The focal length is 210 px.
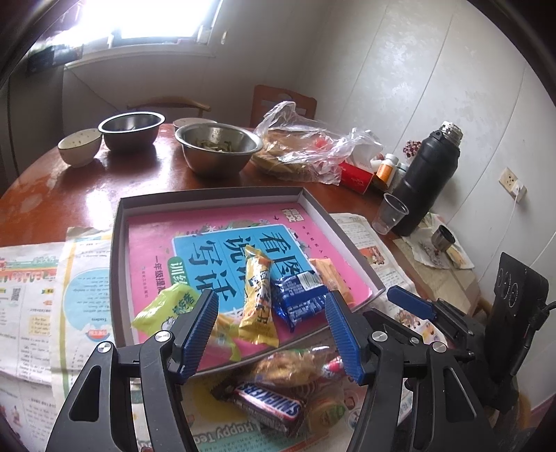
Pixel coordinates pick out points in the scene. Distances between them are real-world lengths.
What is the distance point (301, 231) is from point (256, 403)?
0.25 m

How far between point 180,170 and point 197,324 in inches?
14.56

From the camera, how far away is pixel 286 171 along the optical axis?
1.485ft

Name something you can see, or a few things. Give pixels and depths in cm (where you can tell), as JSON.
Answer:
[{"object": "glazed ceramic bowl", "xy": [80, 144]}, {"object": "brown chocolate bar", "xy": [267, 407], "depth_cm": 12.3}, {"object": "matt grey cardboard tray", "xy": [120, 243], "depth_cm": 20.2}, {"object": "glossy reddish wooden table", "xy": [87, 194]}]

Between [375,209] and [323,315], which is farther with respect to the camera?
[375,209]

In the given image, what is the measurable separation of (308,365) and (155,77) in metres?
1.36

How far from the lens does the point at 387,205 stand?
1.265 ft

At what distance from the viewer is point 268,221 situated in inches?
12.86

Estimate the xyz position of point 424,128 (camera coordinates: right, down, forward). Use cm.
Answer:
(63.1, -46.2, 64.8)

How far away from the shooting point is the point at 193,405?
13.5 centimetres

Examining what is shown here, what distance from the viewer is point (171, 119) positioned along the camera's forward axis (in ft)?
3.31

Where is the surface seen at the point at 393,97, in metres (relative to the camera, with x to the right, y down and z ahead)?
(0.556, -0.650, 0.719)

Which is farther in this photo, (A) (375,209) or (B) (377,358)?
(A) (375,209)

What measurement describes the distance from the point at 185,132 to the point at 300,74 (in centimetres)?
126.4

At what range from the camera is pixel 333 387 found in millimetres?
164

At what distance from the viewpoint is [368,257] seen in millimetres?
353

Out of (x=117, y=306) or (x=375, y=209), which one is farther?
(x=375, y=209)

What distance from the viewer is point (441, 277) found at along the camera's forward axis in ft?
1.28
